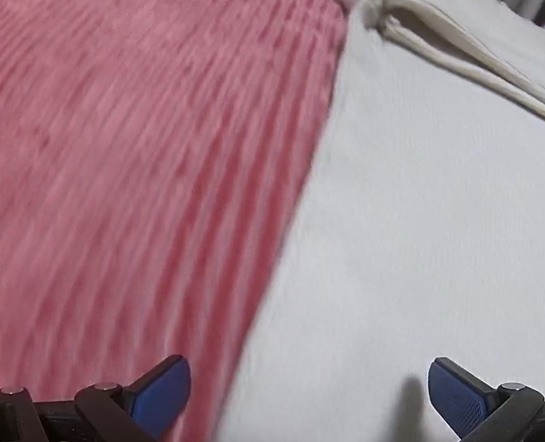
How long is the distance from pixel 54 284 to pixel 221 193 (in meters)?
0.092

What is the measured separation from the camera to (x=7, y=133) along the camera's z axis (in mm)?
227

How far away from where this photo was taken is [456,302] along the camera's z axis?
185 mm

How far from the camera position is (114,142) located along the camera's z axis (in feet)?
0.743

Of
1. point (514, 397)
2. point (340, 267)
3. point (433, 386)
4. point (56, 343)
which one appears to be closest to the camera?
point (514, 397)

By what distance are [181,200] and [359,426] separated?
0.132 metres

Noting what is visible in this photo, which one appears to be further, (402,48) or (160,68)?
(402,48)

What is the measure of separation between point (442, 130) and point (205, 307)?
18.3cm

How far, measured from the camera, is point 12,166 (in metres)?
0.212

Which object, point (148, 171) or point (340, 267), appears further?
point (148, 171)

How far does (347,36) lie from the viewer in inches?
12.69

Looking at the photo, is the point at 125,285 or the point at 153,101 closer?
the point at 125,285

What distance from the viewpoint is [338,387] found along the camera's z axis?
153mm

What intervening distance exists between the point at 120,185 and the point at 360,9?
214mm

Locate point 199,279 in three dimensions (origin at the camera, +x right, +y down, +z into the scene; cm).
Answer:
(-3.2, 2.5, 18.3)

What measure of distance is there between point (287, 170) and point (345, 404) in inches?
4.97

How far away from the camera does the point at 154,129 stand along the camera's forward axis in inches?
9.25

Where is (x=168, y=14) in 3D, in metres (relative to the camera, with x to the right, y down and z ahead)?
(-0.086, -0.168, 0.311)

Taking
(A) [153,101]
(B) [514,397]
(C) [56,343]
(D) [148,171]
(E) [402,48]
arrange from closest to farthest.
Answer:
(B) [514,397] → (C) [56,343] → (D) [148,171] → (A) [153,101] → (E) [402,48]

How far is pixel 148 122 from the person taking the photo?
23.8 centimetres

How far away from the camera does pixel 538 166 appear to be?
25.6 centimetres

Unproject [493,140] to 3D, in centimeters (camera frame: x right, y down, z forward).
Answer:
(14.9, -5.8, 26.2)

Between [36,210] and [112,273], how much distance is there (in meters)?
0.060
